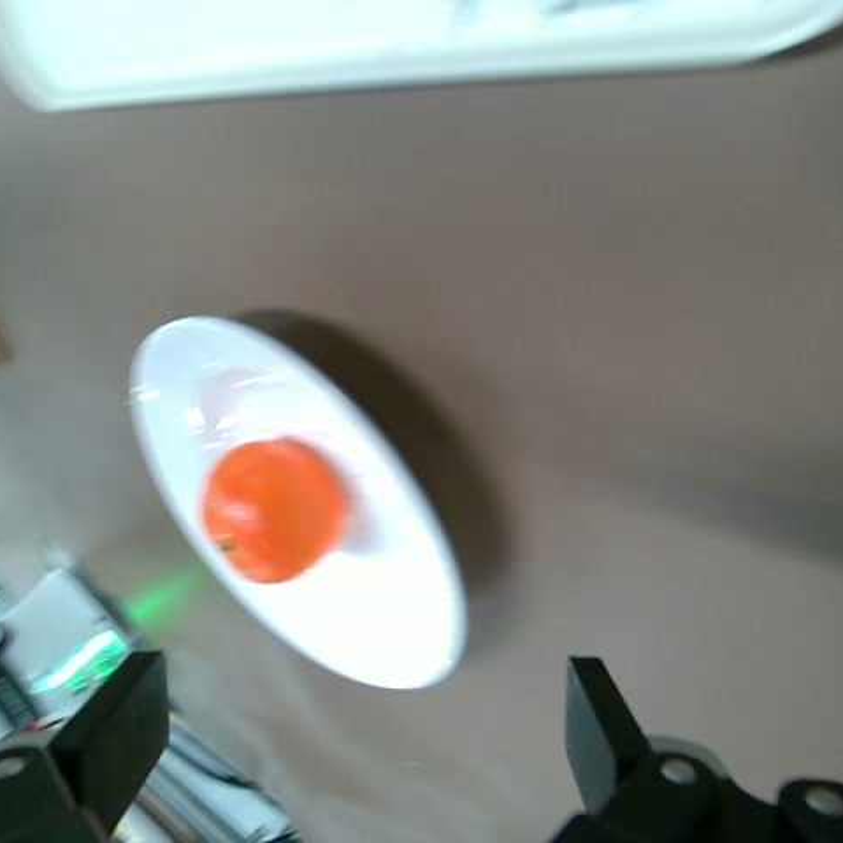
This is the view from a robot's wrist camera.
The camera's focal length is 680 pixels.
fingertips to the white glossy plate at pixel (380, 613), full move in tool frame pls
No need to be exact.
1 cm left, 6 cm down, 19 cm forward

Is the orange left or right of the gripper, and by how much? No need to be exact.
5 cm left

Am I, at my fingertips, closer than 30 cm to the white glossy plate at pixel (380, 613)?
yes

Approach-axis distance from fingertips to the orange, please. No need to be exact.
15 cm

